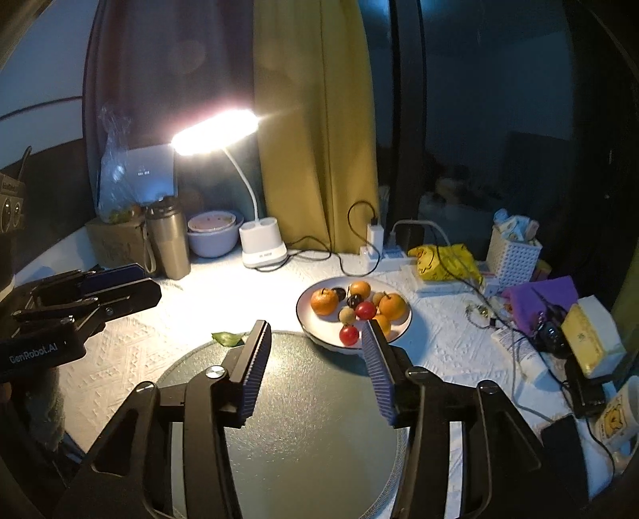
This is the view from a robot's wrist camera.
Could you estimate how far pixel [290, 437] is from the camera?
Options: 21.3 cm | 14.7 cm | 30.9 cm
21.3 cm
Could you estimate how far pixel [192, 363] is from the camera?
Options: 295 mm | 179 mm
295 mm
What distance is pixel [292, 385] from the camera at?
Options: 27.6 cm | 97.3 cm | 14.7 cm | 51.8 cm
27.6 cm
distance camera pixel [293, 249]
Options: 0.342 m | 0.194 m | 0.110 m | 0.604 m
0.604 m
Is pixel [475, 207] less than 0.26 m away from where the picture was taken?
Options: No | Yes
No
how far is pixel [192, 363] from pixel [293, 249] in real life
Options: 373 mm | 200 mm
373 mm
